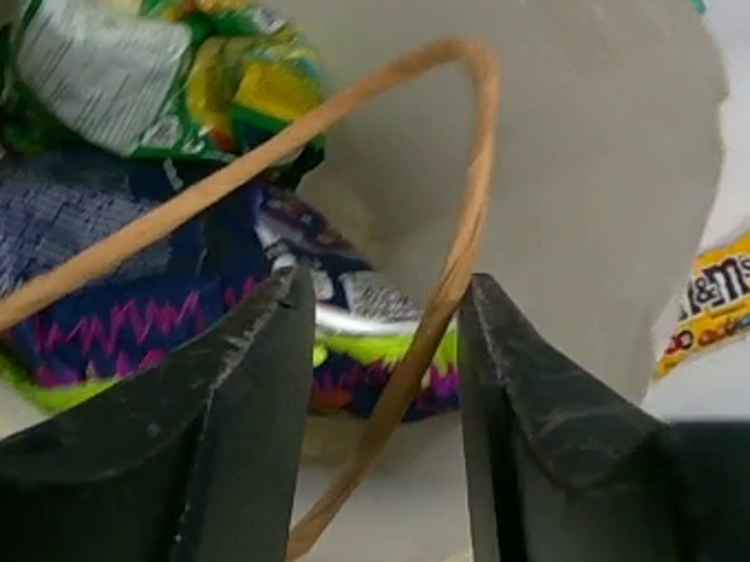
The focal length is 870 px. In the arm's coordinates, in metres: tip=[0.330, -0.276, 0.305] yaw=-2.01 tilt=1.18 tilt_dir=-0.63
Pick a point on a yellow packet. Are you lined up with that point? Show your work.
Yellow packet: pixel (746, 283)
Going straight down, the gripper lands at: (144, 369)
Gap right in the picture ≈ 0.343 m
Gap up in the picture ≈ 0.057 m
Picture right, in the arm's axes = (cos(yaw), sin(yaw)) = (cos(-2.01), sin(-2.01)) = (-0.425, -0.905)
Picture up, in the arm's axes = (-sin(yaw), cos(yaw)) = (0.905, -0.425)
Move = gap right * picture right + gap up * picture up = 0.343 * (-0.425, -0.905) + 0.057 * (0.905, -0.425) = (-0.094, -0.335) m
New position = tip + move = (0.330, -0.276) + (-0.094, -0.335) = (0.236, -0.611) m
Distance to move = sqrt((-0.094)^2 + (-0.335)^2) = 0.348 m
Lined up (within 0.02 m)? 0.348 >= 0.02, so no
